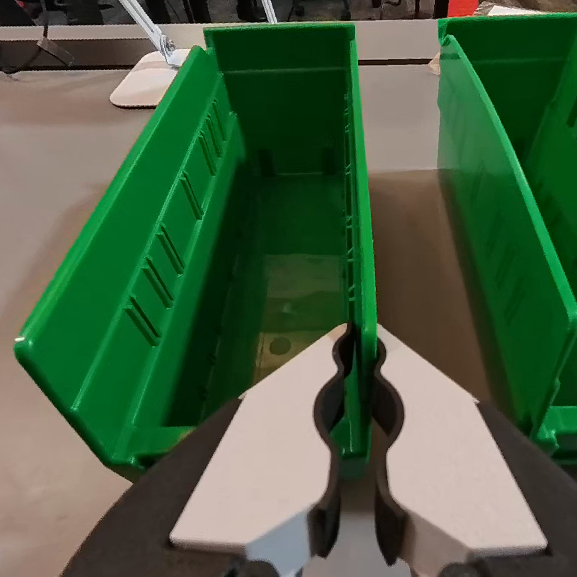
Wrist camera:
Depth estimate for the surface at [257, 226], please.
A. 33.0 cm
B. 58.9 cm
A.
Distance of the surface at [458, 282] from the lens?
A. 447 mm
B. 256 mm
B.
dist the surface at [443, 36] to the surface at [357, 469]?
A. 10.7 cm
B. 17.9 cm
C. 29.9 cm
C.
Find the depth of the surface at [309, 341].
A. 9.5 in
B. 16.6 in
A.
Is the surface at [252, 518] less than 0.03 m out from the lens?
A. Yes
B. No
B.
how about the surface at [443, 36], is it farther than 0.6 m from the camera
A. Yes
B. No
B.
